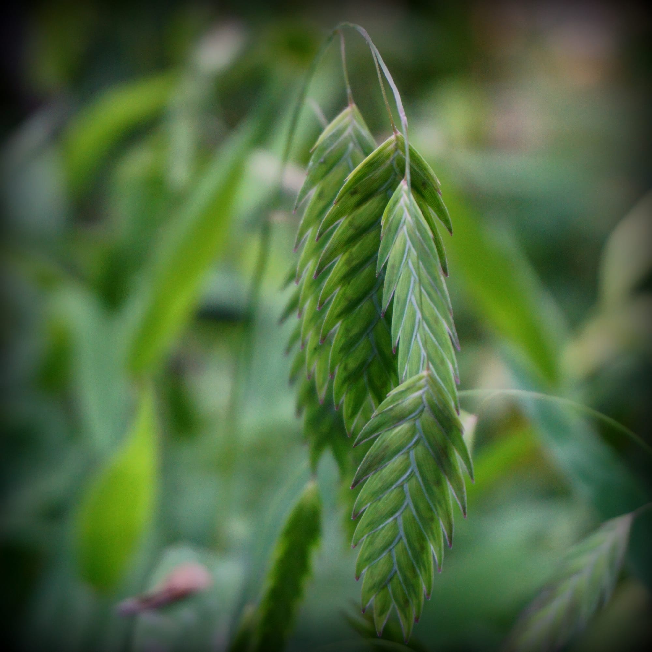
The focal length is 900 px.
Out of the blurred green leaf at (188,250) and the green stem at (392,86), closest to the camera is the green stem.
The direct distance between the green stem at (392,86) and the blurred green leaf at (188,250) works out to 3.4 in.
